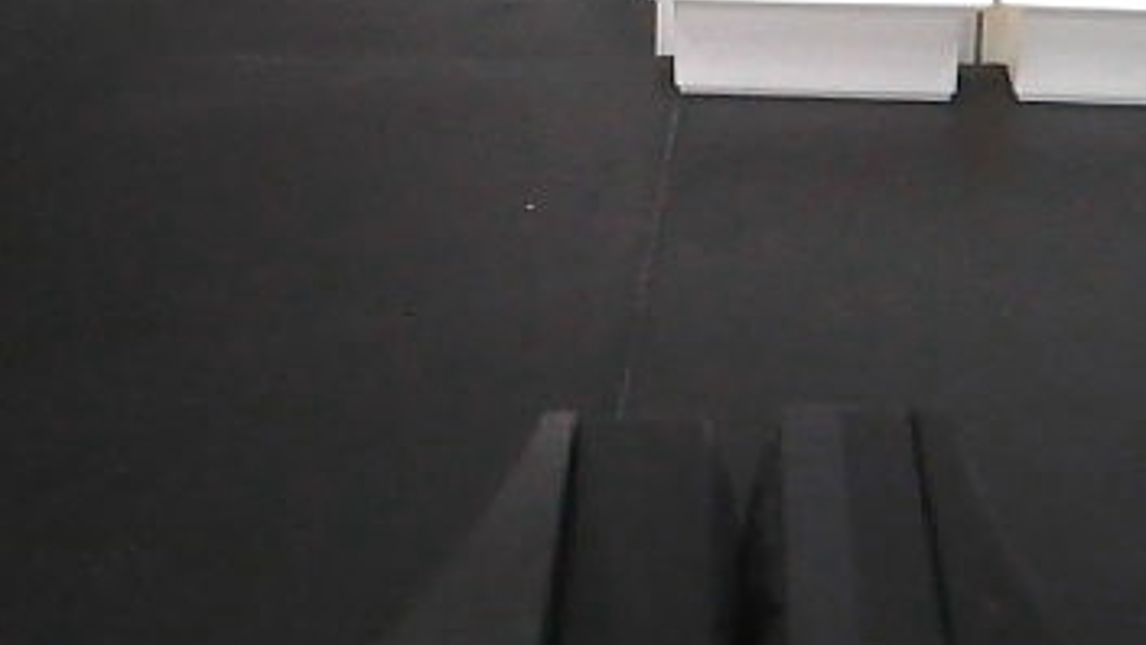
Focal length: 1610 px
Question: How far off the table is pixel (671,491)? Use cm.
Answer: 20.4 centimetres

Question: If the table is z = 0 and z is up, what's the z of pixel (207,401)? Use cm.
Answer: 0.0 centimetres

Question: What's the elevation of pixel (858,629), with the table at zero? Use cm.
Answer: 20.6 centimetres

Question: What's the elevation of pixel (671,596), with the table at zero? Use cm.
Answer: 20.4 centimetres

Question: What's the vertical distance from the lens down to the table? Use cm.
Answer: 26.5 centimetres

